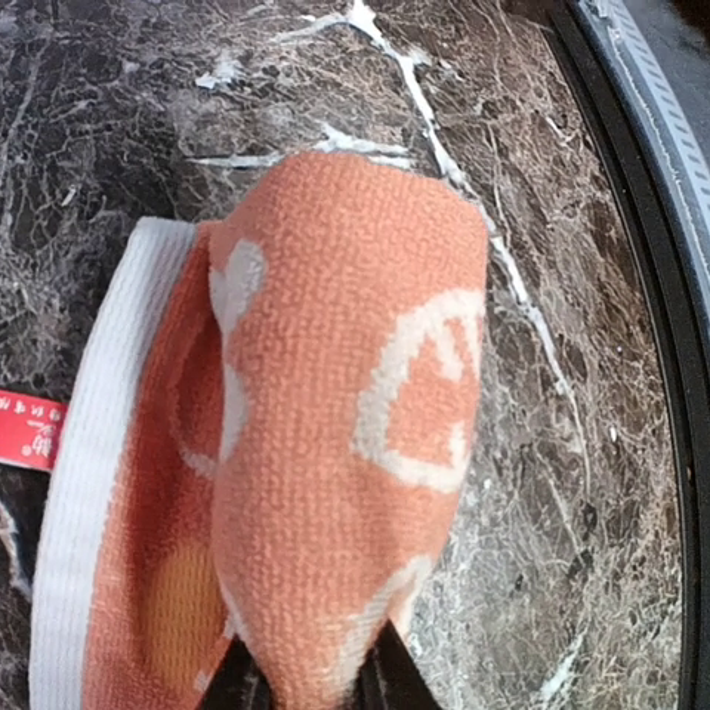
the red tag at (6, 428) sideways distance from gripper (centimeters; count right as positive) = -6.8
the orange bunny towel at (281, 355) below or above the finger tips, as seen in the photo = above
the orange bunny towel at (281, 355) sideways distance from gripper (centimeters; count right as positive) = -0.6
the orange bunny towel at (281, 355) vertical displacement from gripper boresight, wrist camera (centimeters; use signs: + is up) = 5.8
